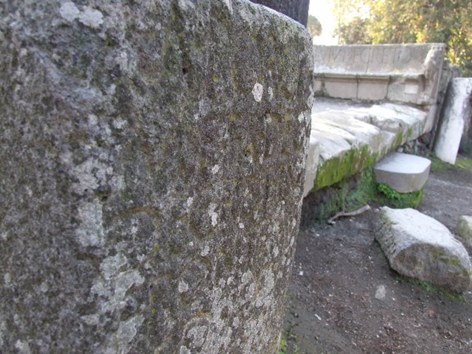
Let me know the depth of the broken stone block at <403, 172>. In cm, please. Roughly 469 cm
How far from the camera would you say the surface at <107, 140> is, in cm? Roughly 191 cm
What is the direct line distance between the surface at <107, 140> and the broken stone block at <403, 172>, in cm? Roughly 340 cm
What is the distance between the camera and the surface at <197, 67>, in cm? Roughly 199 cm
